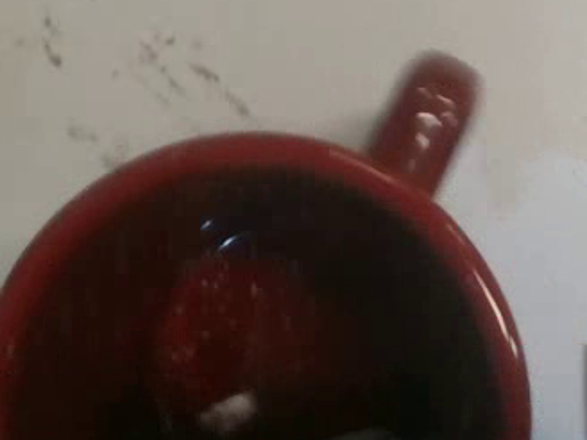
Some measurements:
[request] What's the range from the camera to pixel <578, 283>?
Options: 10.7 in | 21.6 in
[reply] 10.7 in
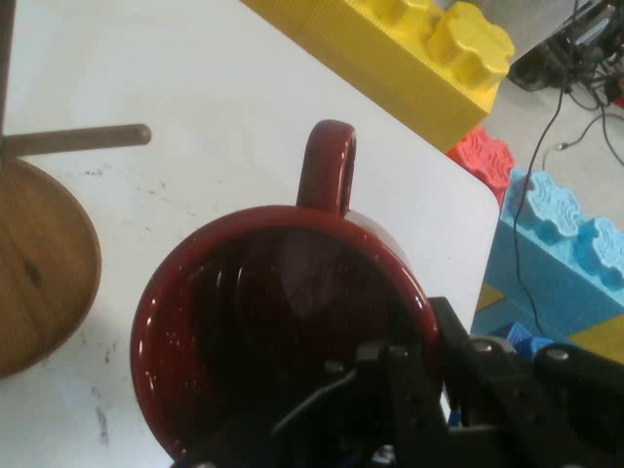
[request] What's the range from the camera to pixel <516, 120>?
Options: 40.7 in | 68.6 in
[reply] 68.6 in
